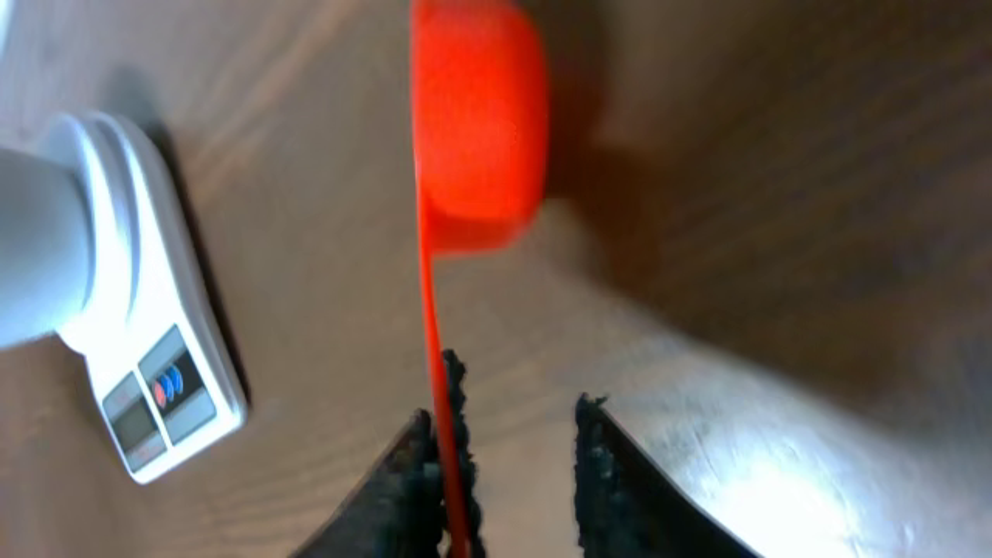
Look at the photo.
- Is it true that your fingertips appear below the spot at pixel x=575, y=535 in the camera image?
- no
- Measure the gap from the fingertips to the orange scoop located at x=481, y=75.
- ~78 mm
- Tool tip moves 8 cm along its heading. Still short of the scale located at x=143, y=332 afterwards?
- yes
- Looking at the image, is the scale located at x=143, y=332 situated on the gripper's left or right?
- left
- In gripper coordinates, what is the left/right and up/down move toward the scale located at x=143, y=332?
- left 196 mm / down 74 mm
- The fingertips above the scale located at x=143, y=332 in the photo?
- no
